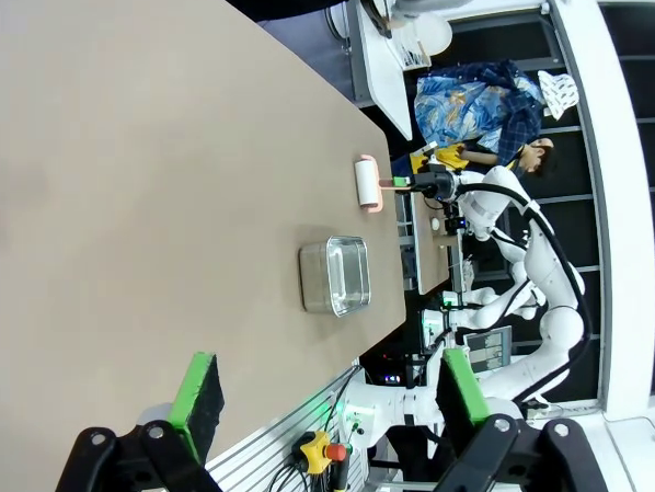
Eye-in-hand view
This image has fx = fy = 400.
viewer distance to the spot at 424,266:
218.8 centimetres.
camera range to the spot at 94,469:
7.7 centimetres.
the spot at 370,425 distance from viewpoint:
101.7 centimetres.
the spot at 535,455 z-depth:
9.6 centimetres.
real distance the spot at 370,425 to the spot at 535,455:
102.0 centimetres.
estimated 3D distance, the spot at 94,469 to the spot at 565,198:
488.7 centimetres.
